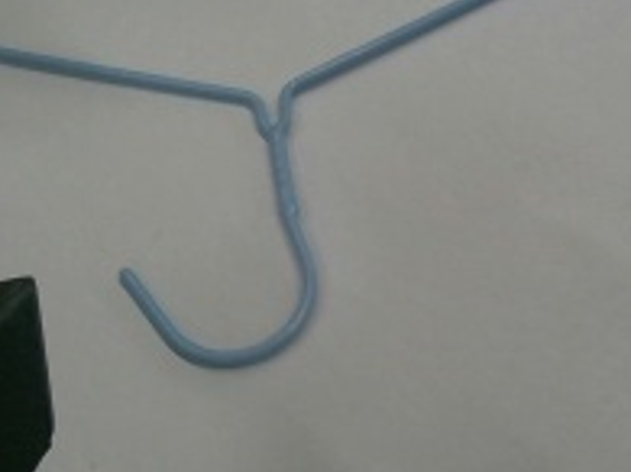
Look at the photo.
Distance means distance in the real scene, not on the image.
| the spot at x=373, y=33 → the spot at x=279, y=237 length | 94 mm |
| farther of the spot at x=373, y=33 and the spot at x=118, y=244 | The spot at x=373, y=33 |
| Distance (the spot at x=195, y=140, the spot at x=160, y=69) | 39 mm |
